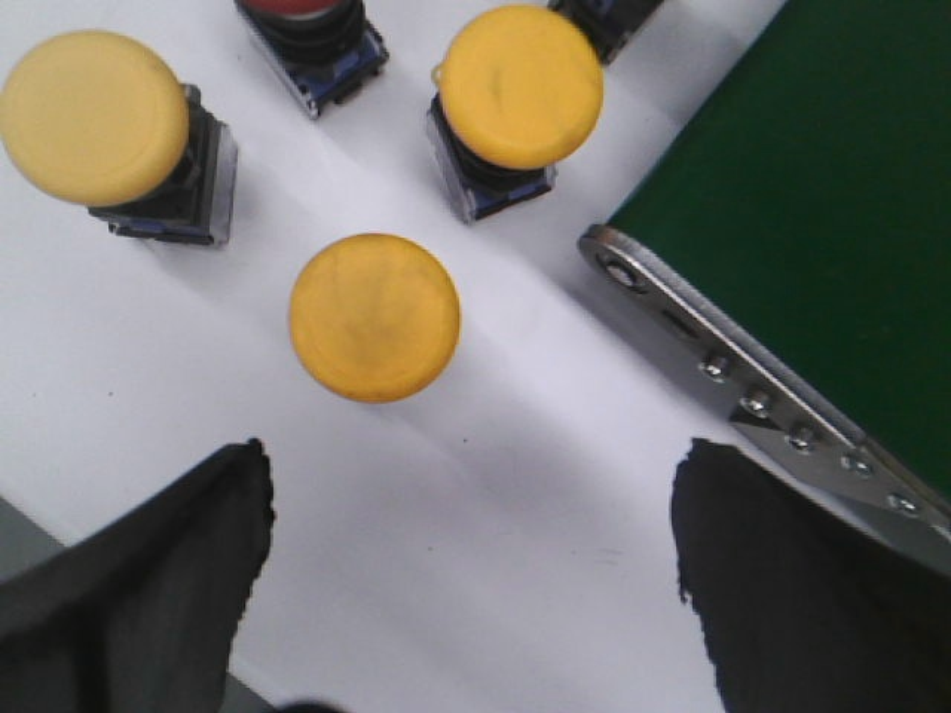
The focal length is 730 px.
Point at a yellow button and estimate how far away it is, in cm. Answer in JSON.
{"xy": [375, 315], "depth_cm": 16.0}
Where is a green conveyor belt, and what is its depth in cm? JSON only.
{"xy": [803, 195], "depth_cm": 17.8}
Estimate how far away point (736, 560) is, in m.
0.101
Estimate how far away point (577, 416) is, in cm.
24.0
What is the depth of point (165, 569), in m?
0.083
